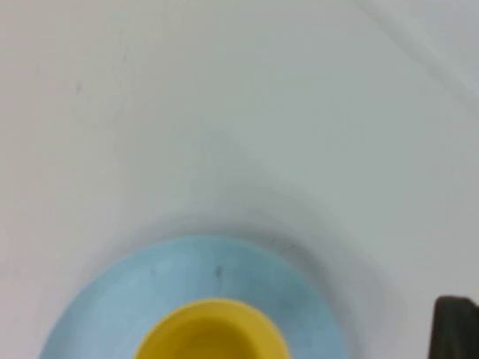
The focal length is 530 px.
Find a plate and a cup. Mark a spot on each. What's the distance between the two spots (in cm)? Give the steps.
Plate: pixel (101, 321), depth ~ 32.5 cm
Cup: pixel (210, 348), depth ~ 32.5 cm
Offset in the image plane ~ 6.8 cm
Depth offset = 32.5 - 32.5 = 0.0 cm
Total distance = sqrt(offset in the image plane**2 + depth offset**2) = sqrt(6.8**2 + 0.0**2) = 6.8 cm
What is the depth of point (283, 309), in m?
0.342
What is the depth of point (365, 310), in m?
0.348
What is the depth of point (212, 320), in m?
0.325
